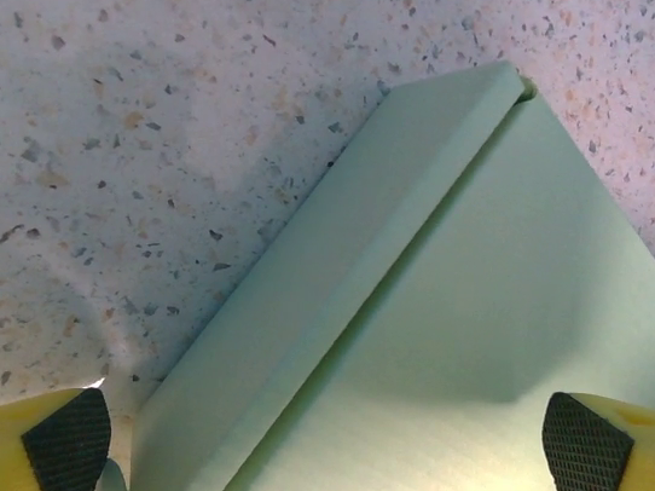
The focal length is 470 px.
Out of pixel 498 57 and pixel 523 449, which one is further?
pixel 498 57

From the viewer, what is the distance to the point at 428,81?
0.100 meters

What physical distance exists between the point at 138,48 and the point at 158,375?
0.234 feet

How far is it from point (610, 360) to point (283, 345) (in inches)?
3.03

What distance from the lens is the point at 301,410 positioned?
7.9cm

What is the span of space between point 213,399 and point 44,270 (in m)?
0.044

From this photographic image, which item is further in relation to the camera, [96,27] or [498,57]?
[498,57]

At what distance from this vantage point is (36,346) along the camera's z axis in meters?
0.097

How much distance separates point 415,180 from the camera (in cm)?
8.0

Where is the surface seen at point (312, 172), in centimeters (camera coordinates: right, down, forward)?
(-0.4, -1.7, 11.2)

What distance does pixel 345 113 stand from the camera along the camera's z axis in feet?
0.364

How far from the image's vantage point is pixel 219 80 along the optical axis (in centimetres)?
9.8

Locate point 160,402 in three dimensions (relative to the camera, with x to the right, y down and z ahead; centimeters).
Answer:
(-3.7, 3.4, 10.3)

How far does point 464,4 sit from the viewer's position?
0.116m

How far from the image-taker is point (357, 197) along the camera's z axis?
92 mm

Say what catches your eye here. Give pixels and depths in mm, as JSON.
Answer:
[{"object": "folded side strip", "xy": [331, 281], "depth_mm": 80}]

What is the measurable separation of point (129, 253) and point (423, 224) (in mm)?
62
